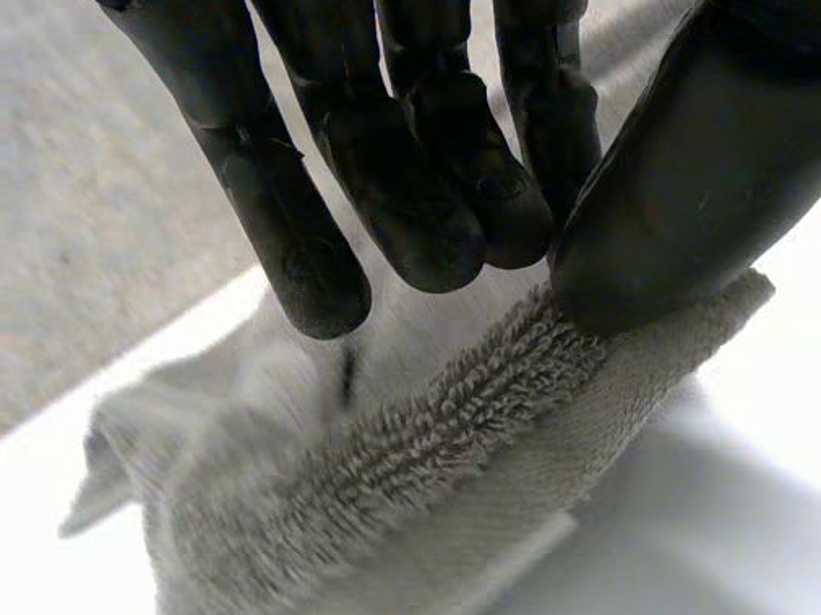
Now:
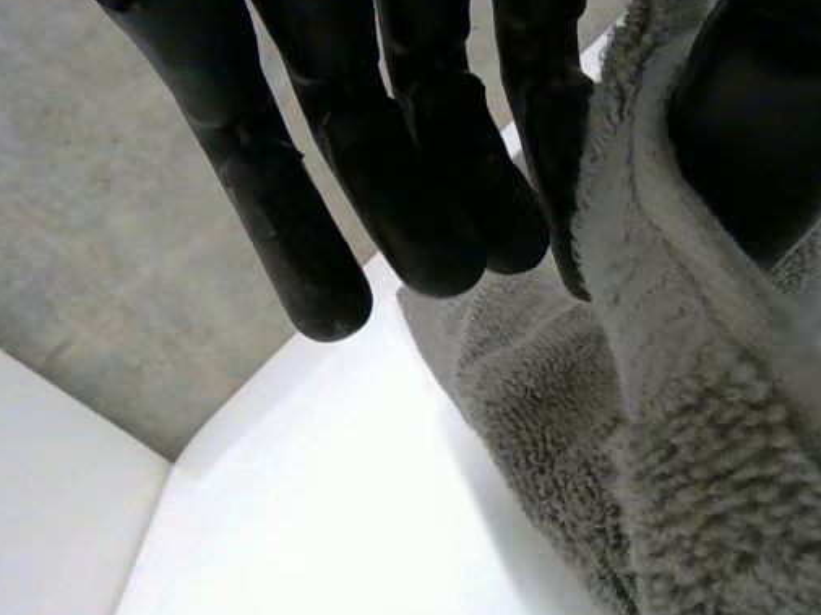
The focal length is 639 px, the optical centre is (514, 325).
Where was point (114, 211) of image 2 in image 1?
out of view
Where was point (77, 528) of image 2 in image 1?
out of view
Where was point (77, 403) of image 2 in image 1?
out of view
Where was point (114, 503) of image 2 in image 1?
out of view
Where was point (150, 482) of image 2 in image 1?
out of view
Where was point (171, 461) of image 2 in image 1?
out of view
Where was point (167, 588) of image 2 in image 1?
out of view
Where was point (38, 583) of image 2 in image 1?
out of view
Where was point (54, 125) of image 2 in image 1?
out of view
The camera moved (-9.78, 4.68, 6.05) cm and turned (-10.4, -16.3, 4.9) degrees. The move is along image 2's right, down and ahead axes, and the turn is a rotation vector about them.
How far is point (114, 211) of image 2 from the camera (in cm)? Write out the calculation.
Match in image 1: out of view, so can't triangulate
Depth by eye: about 53.8 cm
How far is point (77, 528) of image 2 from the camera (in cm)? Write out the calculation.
Match in image 1: out of view, so can't triangulate
Depth by eye: about 44.6 cm
